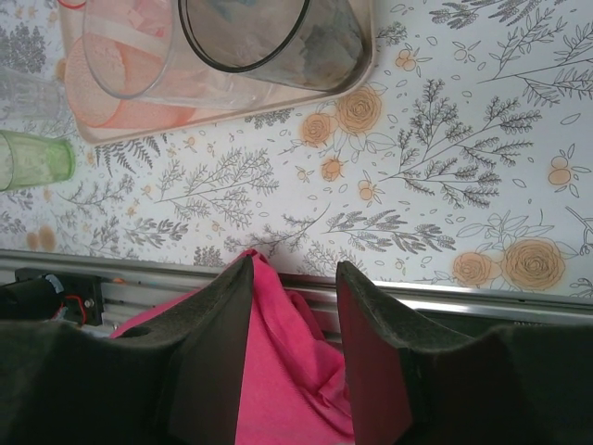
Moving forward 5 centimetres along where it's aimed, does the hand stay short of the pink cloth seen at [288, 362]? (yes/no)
no
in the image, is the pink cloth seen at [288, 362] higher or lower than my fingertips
lower
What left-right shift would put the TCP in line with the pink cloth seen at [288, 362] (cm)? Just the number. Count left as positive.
+0.7
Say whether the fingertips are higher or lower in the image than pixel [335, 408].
higher
